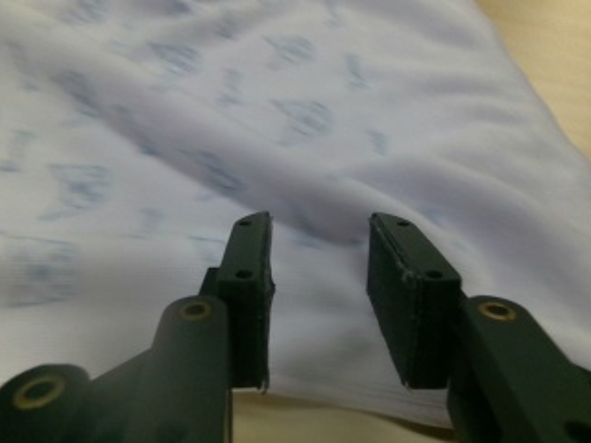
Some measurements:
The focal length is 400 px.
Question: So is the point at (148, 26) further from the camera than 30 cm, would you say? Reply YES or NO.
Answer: NO.

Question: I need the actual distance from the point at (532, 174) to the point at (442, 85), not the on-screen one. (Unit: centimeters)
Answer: Approx. 5.9 cm.

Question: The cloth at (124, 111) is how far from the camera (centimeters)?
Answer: Approx. 18.2 cm.

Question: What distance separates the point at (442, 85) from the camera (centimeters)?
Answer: Approx. 18.8 cm.

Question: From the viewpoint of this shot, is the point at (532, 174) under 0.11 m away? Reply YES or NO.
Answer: NO.

